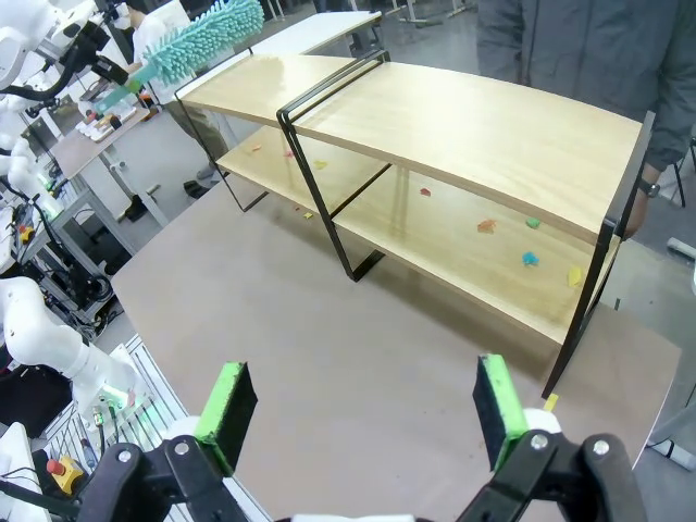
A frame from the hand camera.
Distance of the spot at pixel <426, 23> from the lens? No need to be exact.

3575 mm

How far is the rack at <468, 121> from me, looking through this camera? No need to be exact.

391 mm

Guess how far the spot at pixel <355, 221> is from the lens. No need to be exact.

605 mm

